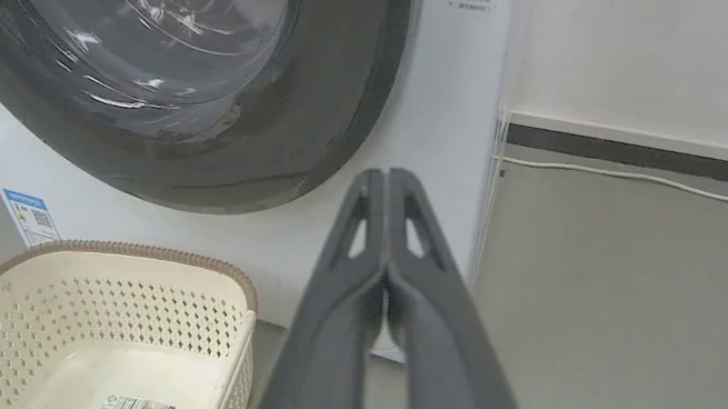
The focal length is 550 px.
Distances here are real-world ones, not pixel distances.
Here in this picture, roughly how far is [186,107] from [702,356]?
2.210 ft

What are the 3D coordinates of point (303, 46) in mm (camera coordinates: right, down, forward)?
(-43, -113, 381)

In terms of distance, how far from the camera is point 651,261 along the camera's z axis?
0.800 meters

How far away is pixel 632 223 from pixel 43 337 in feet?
2.761

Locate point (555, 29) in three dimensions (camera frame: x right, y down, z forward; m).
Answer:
(0.314, -0.287, 0.866)

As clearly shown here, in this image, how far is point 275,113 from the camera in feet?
1.402

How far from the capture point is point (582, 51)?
87.2cm

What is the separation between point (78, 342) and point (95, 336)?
0.021 meters

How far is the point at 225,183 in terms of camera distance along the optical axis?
0.492m

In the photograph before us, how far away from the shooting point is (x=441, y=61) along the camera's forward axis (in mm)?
393

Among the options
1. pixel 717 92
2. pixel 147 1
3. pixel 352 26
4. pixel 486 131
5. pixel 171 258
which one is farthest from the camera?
pixel 717 92

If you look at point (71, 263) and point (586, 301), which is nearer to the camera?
point (71, 263)

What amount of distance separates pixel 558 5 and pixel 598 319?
48.5 cm

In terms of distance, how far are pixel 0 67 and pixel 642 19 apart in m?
0.855

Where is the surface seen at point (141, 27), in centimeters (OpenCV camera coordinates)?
(-22.3, -17.7, 53.2)

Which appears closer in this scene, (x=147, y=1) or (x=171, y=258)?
(x=147, y=1)

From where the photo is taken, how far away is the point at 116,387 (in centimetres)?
64.7

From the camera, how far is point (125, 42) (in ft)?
1.770

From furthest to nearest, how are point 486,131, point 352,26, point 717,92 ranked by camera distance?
point 717,92 → point 486,131 → point 352,26

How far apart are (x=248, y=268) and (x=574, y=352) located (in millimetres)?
414

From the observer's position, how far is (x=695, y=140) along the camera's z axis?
2.948 feet

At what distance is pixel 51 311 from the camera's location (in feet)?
2.124

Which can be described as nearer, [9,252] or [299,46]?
[299,46]
